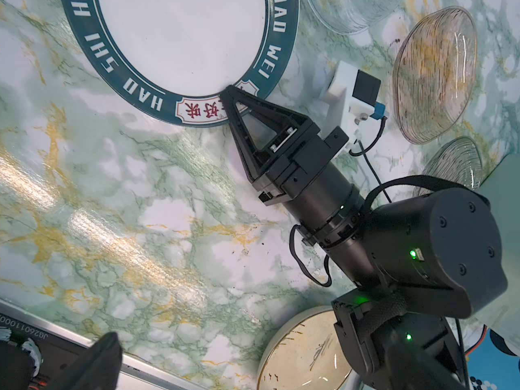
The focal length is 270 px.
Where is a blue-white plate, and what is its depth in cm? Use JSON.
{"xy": [185, 30], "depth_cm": 22.8}
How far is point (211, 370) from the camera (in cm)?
35.3
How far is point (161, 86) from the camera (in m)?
0.231
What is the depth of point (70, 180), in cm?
22.5
